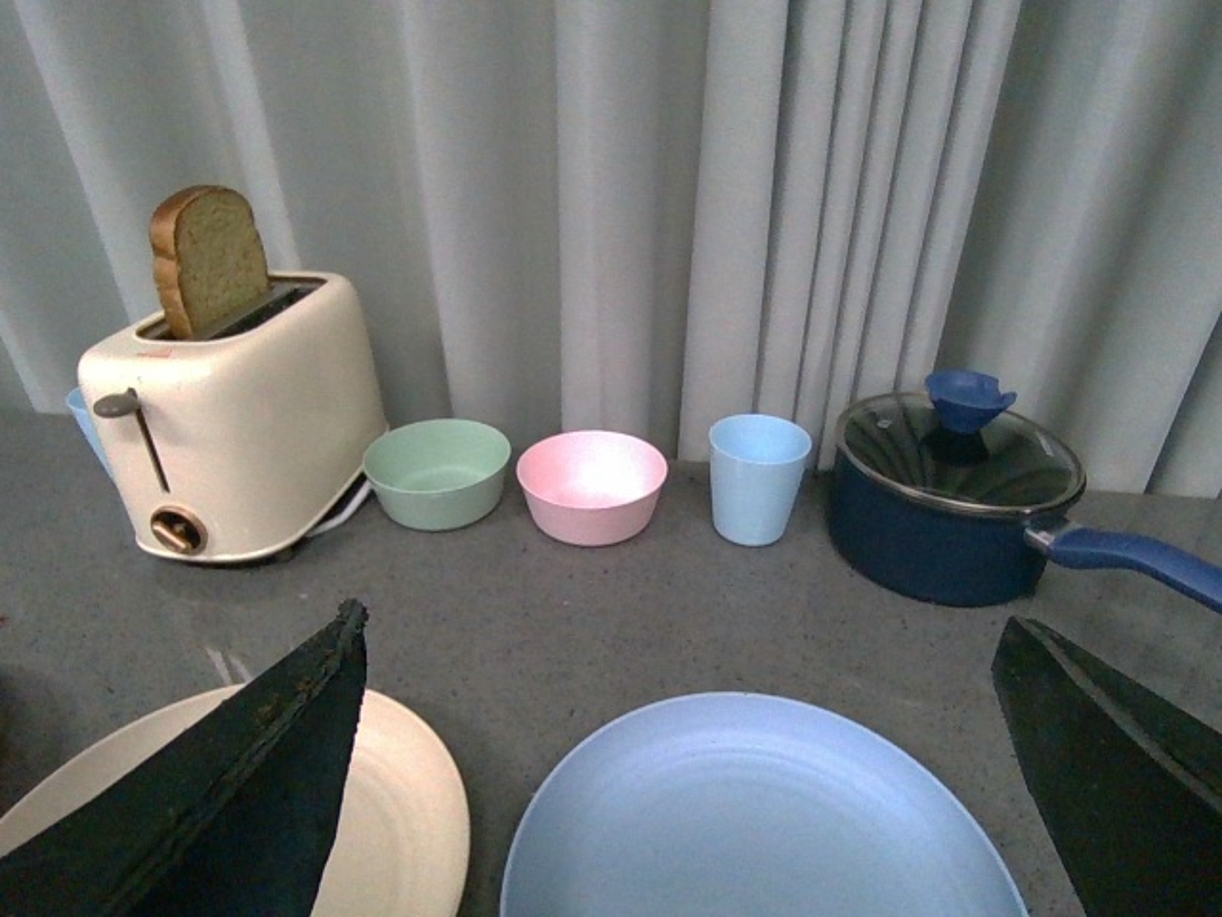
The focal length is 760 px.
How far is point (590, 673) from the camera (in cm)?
46.9
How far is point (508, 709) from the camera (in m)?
0.445
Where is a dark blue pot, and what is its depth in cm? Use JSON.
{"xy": [953, 499], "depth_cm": 48.7}
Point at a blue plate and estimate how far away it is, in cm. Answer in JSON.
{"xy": [762, 822], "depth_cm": 37.9}
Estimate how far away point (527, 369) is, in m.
0.696
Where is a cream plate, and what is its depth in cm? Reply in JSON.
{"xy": [413, 795], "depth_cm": 37.2}
